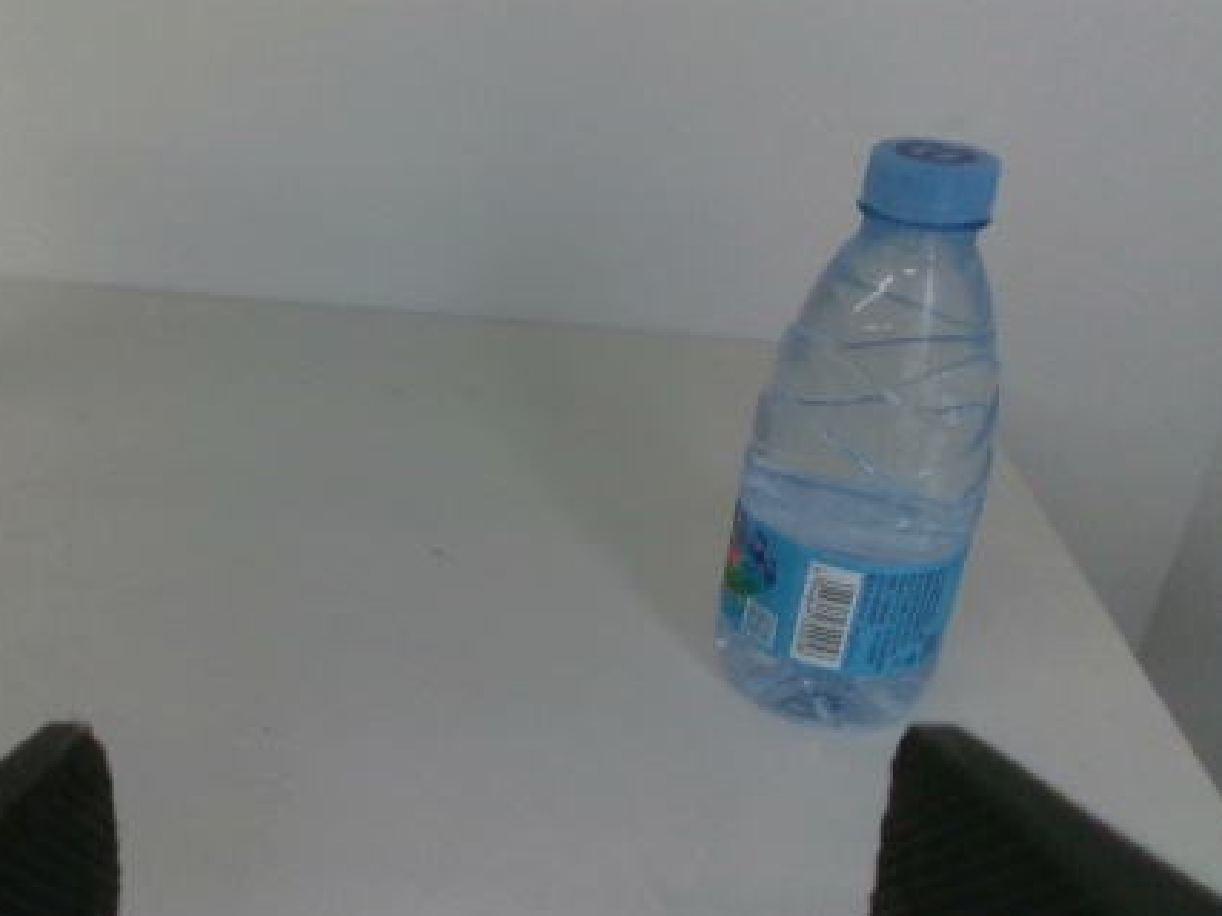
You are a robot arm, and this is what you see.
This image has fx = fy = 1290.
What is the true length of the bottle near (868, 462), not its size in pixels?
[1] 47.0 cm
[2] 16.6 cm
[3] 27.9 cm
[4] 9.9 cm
2

